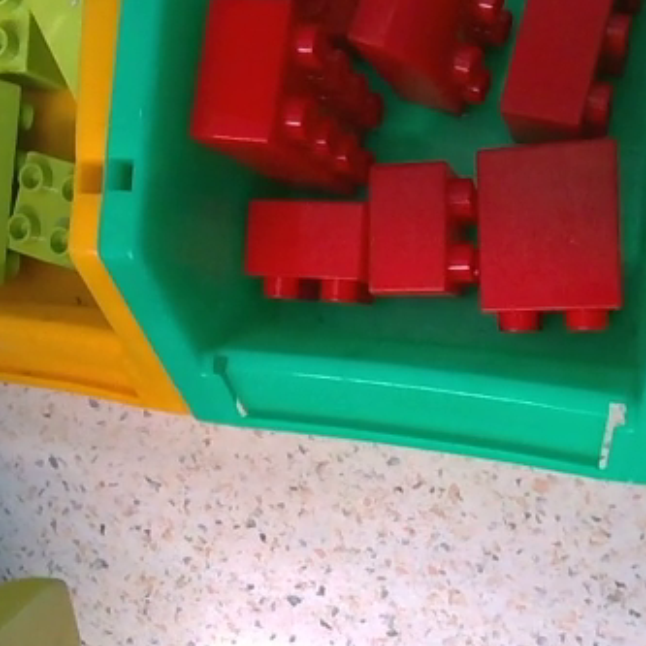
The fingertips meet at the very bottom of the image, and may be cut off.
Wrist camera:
Is the green bin at pixel (419,406) positioned less than 1 in from the arm's fingertips? Answer yes or no.
Answer: no
